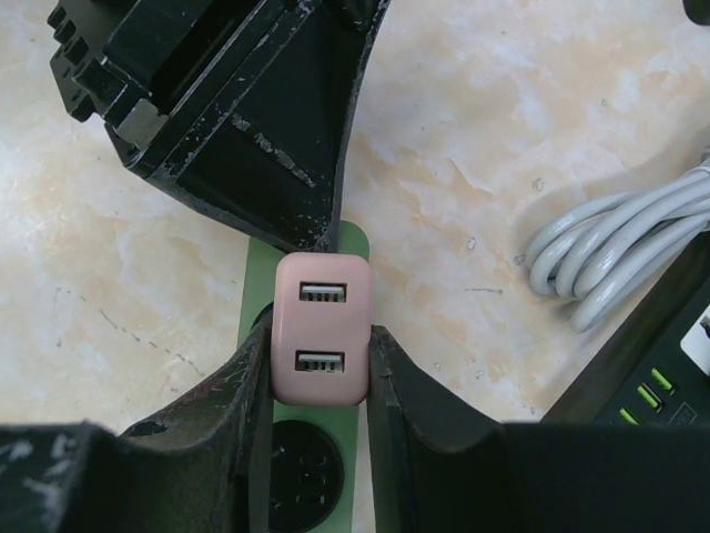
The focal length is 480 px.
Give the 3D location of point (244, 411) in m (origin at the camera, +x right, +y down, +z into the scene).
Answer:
(-0.020, 0.026, 0.085)

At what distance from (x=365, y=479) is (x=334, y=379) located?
0.093m

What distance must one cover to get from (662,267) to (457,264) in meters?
0.105

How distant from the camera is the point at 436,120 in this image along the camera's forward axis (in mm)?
231

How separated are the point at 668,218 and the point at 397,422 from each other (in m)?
0.181

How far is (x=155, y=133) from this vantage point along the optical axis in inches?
3.97

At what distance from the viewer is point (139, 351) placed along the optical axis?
0.617 ft

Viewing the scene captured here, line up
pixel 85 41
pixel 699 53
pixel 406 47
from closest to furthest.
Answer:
pixel 85 41 < pixel 406 47 < pixel 699 53

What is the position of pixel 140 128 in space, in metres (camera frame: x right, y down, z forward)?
(-0.045, -0.029, 0.098)

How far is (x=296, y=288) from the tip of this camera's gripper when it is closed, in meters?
0.030

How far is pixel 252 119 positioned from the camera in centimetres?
12.2

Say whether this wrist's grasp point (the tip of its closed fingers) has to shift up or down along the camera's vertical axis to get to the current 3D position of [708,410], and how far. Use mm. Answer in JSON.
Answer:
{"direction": "down", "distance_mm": 35}

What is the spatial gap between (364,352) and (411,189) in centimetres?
11.7

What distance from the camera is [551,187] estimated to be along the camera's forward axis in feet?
0.769

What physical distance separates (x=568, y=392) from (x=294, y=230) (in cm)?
14.3

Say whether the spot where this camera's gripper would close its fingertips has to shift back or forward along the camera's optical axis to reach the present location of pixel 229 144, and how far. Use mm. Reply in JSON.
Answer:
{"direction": "back", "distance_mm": 26}

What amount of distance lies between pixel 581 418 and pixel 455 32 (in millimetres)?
189

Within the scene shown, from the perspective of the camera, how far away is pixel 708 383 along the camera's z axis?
0.635 ft

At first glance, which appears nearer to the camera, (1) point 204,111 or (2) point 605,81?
(1) point 204,111

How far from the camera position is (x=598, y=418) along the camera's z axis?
18.4 centimetres

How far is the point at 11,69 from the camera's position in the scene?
7.93 inches

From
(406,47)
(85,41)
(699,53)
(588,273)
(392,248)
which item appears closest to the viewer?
(85,41)

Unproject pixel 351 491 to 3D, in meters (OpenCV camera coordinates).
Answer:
(-0.001, 0.079, 0.168)

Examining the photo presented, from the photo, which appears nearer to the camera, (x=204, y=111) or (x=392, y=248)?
(x=204, y=111)

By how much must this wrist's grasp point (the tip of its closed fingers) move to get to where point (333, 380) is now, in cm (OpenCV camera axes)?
(0.3, 0.7, -2.8)

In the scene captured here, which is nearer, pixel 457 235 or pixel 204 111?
pixel 204 111

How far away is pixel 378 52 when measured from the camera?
23.4 cm
